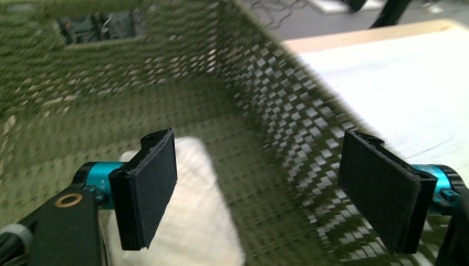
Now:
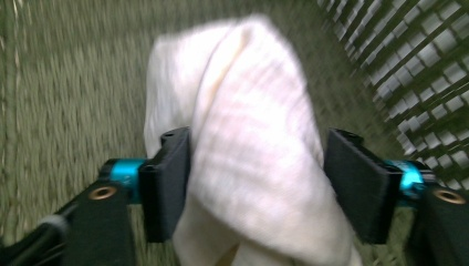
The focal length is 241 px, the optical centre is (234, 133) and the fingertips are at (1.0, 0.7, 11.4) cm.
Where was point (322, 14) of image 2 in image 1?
[247, 125]
